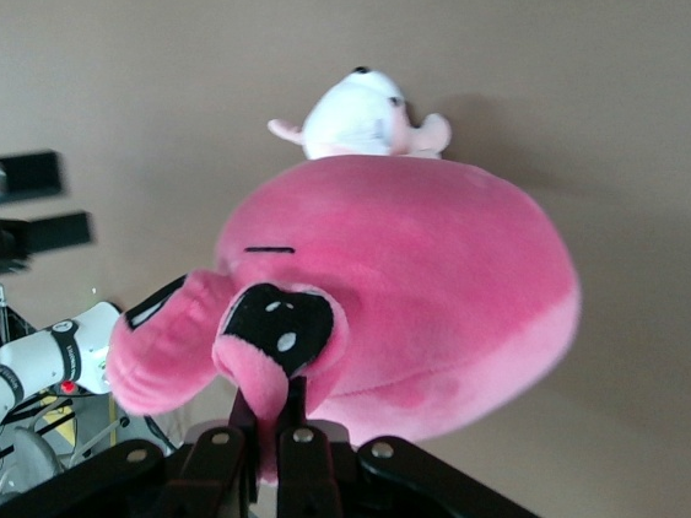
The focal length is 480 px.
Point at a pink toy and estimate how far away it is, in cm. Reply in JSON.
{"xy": [404, 284], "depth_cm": 18.6}
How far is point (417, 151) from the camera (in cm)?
51.2
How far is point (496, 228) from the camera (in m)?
0.205
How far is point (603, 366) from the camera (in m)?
0.499
